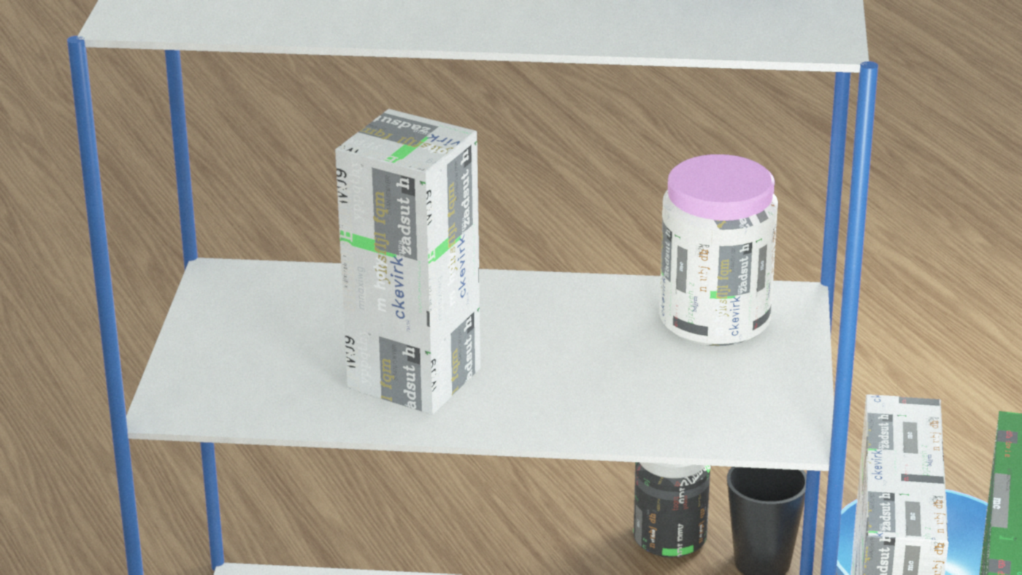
nearer of the jar at (671, 508) and the box at (409, 259): the box
nearer of the surface at (876, 546) and the surface at (980, 541): the surface at (876, 546)
nearer of the surface at (798, 492) and the surface at (874, 454): the surface at (874, 454)
nearer of the cup at (765, 517) and the surface at (1007, 155): the cup at (765, 517)
